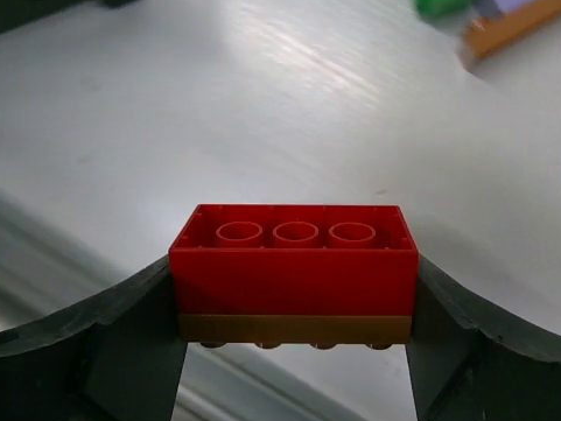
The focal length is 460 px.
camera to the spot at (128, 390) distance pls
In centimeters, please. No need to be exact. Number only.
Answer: 10
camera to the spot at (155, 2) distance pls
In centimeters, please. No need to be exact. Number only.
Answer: 24
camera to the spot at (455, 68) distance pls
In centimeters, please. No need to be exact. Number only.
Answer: 21
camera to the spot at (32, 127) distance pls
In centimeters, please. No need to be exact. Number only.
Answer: 27
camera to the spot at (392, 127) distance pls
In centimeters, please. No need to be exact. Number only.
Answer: 22
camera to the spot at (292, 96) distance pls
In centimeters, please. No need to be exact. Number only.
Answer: 23
